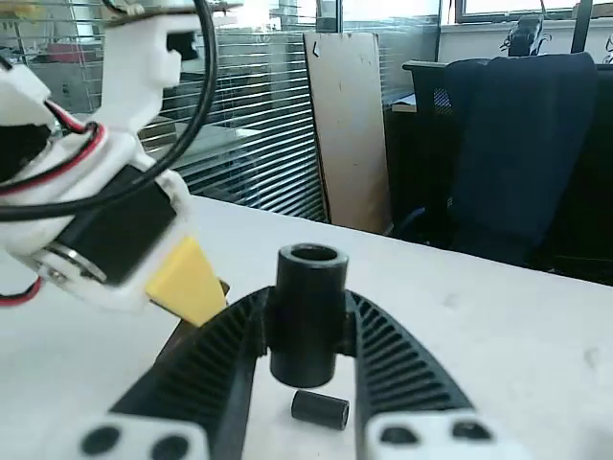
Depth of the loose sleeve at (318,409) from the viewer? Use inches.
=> About 10.4 inches from the camera.
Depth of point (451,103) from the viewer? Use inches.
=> About 22.5 inches from the camera.
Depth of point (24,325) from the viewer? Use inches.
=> About 15.1 inches from the camera.
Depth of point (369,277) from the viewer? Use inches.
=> About 17.4 inches from the camera.
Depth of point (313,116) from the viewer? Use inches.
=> About 59.7 inches from the camera.
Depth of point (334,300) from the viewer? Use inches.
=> About 4.7 inches from the camera.
